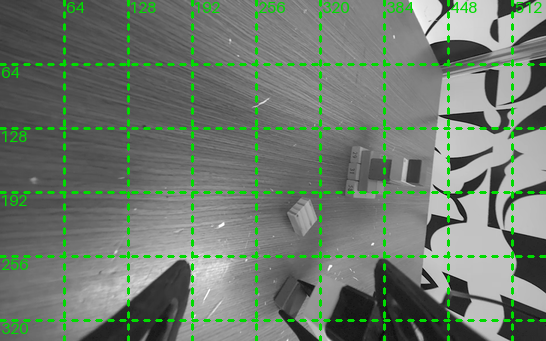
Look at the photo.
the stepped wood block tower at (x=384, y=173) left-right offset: right 150mm
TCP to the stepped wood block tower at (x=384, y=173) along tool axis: 171mm
